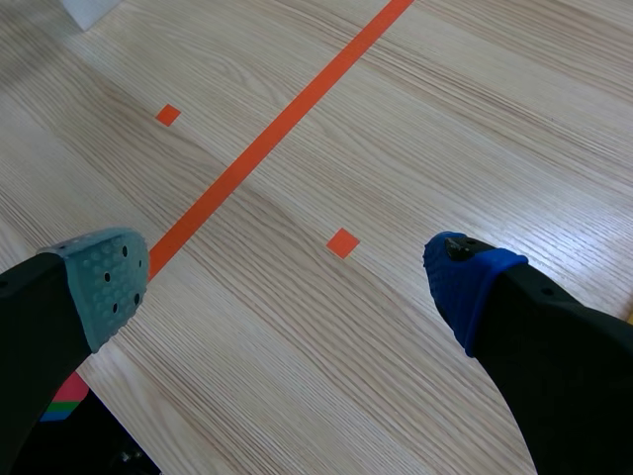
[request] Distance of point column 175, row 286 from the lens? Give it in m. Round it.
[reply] 0.32 m
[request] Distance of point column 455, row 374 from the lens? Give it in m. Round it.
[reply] 0.27 m
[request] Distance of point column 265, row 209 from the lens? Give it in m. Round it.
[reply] 0.33 m
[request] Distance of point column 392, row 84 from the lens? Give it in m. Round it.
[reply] 0.36 m
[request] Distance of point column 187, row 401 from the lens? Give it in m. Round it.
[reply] 0.29 m
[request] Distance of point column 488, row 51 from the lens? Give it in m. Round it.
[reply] 0.37 m
